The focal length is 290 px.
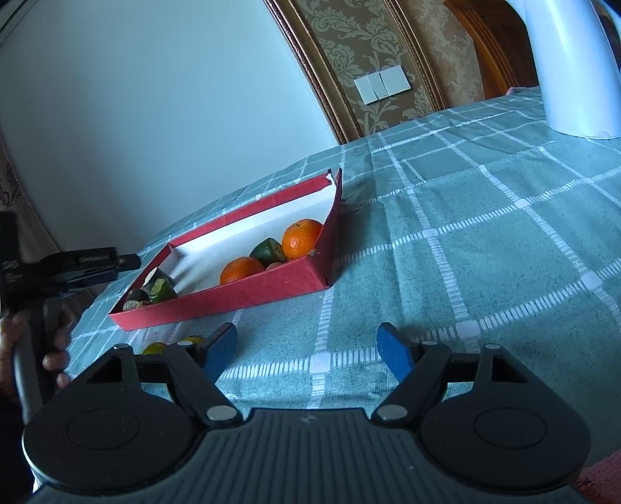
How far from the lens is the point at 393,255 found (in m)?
0.224

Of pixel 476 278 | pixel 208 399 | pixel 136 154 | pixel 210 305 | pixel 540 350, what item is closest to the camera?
pixel 208 399

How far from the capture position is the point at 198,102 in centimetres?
80.1

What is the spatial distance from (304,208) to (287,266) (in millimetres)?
180

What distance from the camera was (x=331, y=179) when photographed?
361mm

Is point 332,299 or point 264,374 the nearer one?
point 264,374

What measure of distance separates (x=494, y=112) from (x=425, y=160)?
0.821 ft

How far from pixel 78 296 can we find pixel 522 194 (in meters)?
1.430

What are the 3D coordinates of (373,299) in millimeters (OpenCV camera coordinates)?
(44, 27, 192)

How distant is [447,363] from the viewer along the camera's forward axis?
78mm

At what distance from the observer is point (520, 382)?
0.061 metres

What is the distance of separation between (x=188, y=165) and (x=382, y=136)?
2.155 ft

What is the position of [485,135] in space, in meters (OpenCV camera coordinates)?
(0.261, -0.182, 0.341)

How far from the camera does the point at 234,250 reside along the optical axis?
0.378 m

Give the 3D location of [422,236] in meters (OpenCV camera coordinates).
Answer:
(0.093, -0.019, 0.224)

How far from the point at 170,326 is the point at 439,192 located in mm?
322

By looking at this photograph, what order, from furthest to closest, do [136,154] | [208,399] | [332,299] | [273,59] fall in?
[136,154] > [273,59] > [332,299] > [208,399]

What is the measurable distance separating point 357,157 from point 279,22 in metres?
0.547

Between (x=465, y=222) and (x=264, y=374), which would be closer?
(x=264, y=374)

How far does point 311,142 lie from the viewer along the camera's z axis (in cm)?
90.1

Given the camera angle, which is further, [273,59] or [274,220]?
[273,59]

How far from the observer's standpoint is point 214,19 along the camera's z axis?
26.15 inches

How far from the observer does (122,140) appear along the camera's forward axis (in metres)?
0.817
